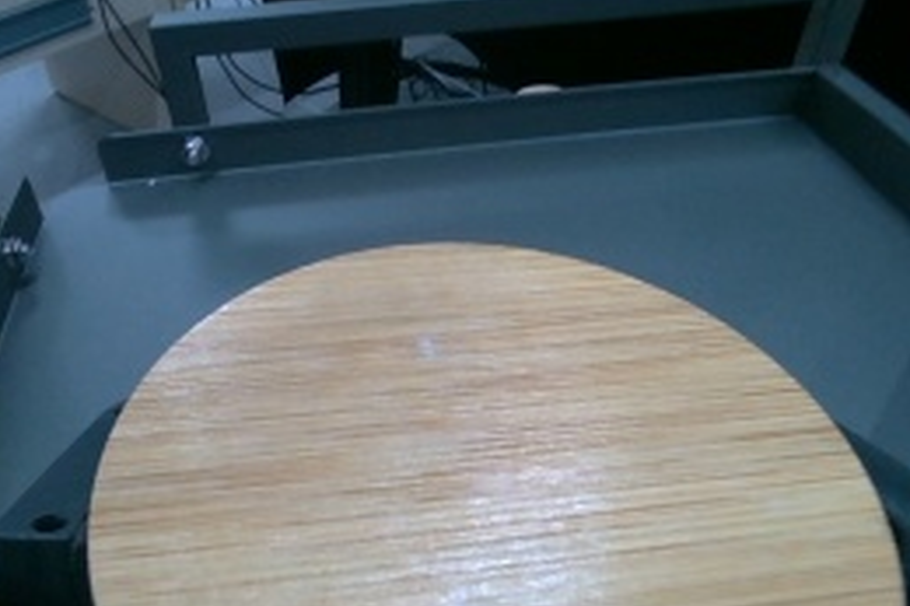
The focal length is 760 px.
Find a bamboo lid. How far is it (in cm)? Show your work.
Location: (495, 530)
Endpoints: (89, 527), (887, 527)
Size in pixels = 887 − 89 = 798 px
Real size ≈ 7.2 cm
Depth = focal length × real size ÷ size in pixels = 760 × 7.2 ÷ 798 = 6.9 cm
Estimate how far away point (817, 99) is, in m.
0.28
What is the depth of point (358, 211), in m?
0.27
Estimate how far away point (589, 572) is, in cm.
6.4
